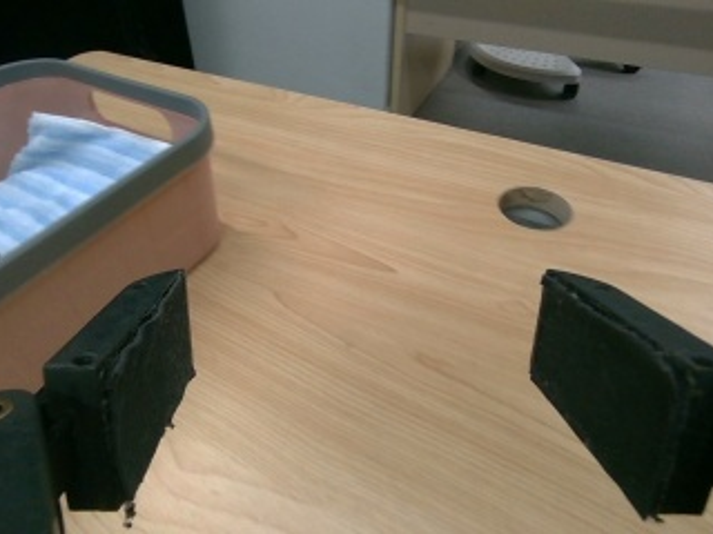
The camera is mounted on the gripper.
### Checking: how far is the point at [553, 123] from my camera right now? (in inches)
Depth: 62 inches.

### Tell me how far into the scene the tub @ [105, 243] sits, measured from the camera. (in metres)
It's about 0.22 metres away.

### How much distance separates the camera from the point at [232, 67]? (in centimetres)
Its depth is about 154 centimetres.

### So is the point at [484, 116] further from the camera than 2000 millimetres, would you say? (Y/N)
N.

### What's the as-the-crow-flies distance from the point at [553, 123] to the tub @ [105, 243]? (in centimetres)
160 centimetres

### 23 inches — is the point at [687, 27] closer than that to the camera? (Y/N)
N.

